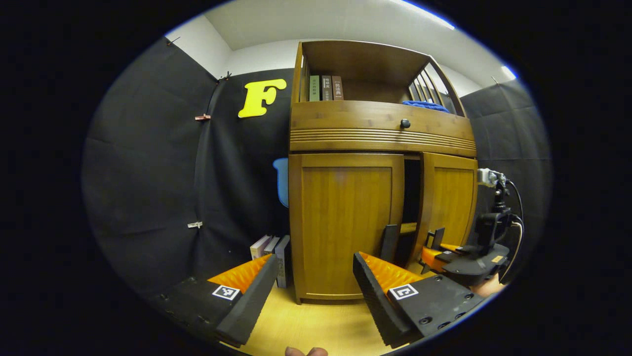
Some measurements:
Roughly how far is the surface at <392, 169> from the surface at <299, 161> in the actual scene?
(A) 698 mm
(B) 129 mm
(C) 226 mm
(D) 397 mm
C
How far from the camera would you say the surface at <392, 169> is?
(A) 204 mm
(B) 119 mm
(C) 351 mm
C
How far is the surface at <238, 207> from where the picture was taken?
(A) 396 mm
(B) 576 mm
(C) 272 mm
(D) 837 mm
D
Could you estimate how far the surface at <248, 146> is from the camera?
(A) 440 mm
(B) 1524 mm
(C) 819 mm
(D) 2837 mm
C
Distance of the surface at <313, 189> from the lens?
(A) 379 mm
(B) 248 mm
A
